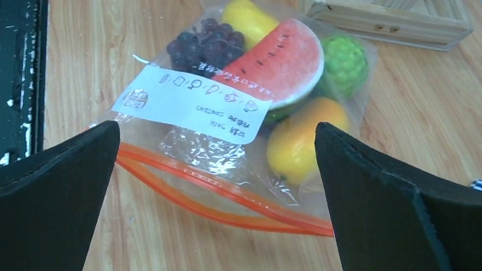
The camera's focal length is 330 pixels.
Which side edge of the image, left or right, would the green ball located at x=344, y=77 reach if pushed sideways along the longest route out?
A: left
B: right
A
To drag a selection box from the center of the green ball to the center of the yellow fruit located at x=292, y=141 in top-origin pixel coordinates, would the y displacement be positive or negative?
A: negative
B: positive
B
